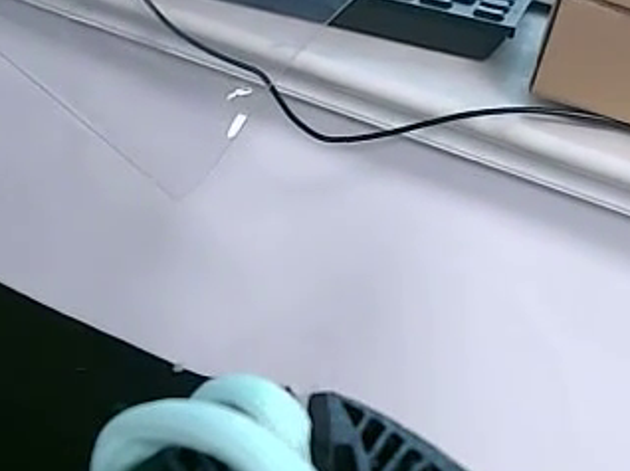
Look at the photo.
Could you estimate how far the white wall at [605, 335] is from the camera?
0.443 metres.
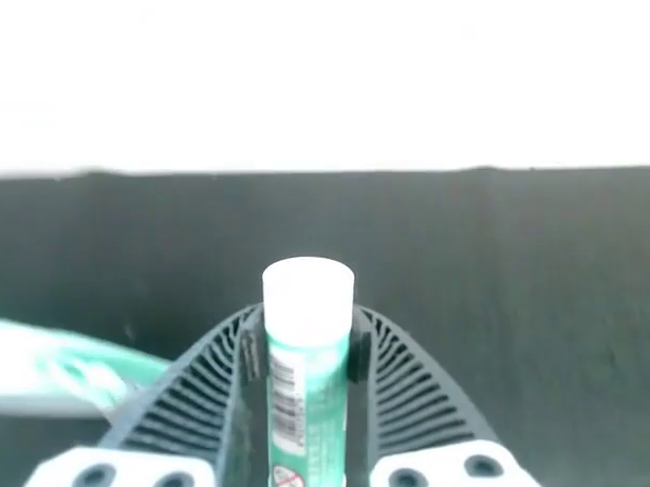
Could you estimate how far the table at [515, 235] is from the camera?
0.443 metres.
